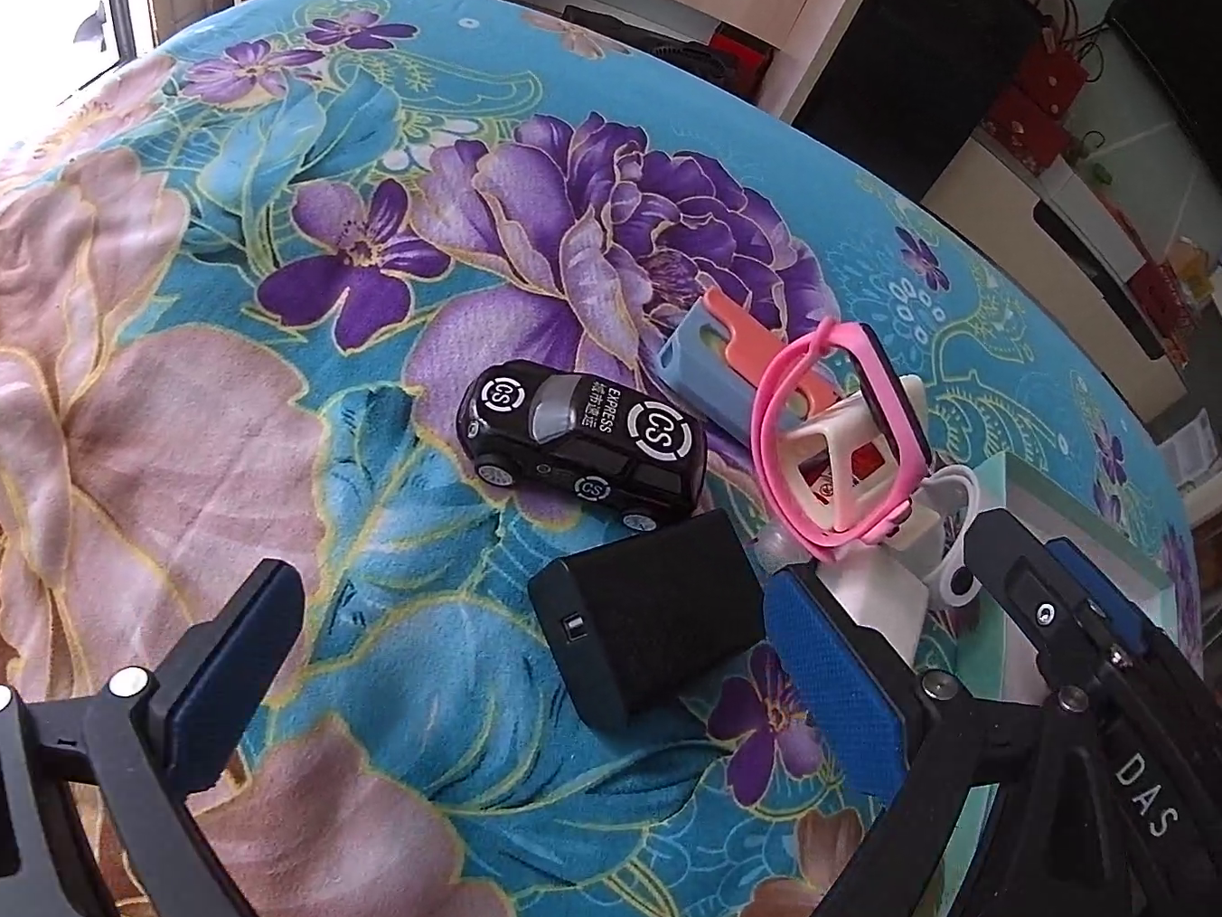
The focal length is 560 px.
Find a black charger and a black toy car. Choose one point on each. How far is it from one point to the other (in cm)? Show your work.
Black charger: at (637, 615), depth ≈ 11.7 cm
Black toy car: at (587, 435), depth ≈ 14.2 cm
Gap in the image plane ≈ 4.1 cm
Depth gap = 14.2 - 11.7 = 2.5 cm
Total distance = √(gap in the image plane² + depth gap²) = √(4.1² + 2.5²) = 4.8 cm
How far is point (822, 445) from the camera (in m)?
0.146
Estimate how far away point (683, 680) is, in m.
0.113
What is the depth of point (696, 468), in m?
0.146
